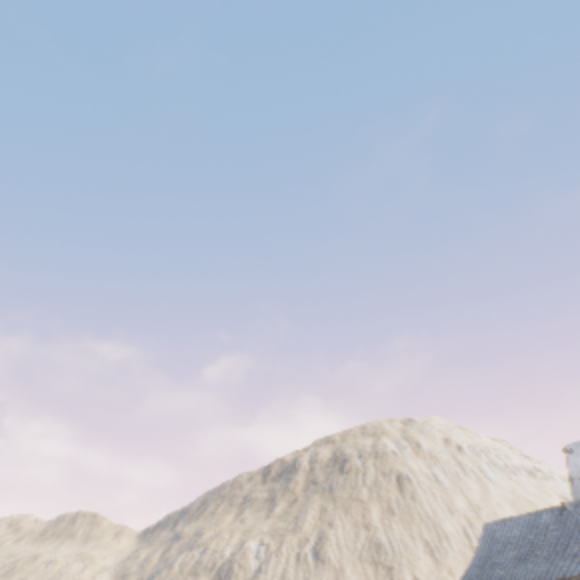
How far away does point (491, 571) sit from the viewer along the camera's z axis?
24.6m

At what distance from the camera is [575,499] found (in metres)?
25.2

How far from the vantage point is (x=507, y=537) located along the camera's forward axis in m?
26.0

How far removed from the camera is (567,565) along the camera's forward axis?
22.3 m
